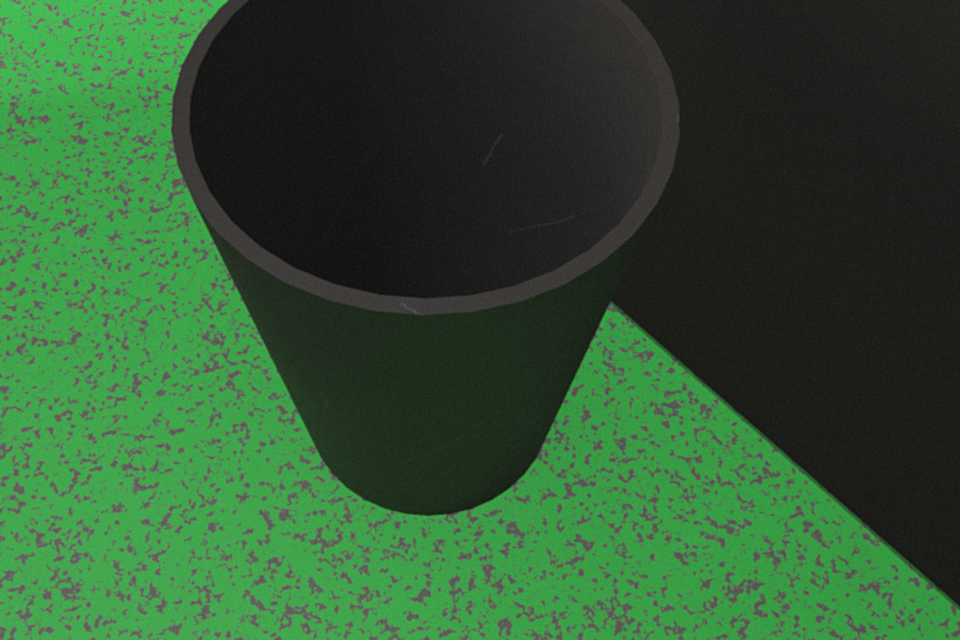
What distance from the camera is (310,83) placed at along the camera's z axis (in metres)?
0.241

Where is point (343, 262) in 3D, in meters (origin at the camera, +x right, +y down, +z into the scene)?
(-0.033, -0.014, 0.285)

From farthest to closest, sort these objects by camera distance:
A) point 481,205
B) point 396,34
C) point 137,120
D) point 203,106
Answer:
point 137,120 → point 481,205 → point 396,34 → point 203,106

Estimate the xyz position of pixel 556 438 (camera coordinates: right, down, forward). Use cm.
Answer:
(1.9, 2.9, 29.4)

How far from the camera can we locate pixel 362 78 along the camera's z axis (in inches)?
9.75

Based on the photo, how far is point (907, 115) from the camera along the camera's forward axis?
0.344 m

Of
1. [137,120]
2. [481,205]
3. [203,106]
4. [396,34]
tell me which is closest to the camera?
[203,106]

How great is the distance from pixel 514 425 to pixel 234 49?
9.0 centimetres

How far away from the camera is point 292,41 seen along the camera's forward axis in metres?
0.231

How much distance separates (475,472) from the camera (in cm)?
25.8

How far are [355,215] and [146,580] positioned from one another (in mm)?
96

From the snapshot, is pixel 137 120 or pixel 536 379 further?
pixel 137 120

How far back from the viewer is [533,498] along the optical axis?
0.285m

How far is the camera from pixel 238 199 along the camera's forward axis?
230 mm

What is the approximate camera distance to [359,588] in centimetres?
27.2

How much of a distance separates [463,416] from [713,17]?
210 mm

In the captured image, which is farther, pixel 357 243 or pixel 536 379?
pixel 357 243

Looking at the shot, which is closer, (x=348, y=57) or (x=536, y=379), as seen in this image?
(x=536, y=379)

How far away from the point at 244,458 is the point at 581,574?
0.085 metres

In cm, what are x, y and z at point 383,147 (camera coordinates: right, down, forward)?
(-2.1, -3.8, 26.5)

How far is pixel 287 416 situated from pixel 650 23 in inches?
7.82

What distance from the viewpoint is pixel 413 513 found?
0.923 ft

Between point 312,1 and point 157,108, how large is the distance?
0.134 m
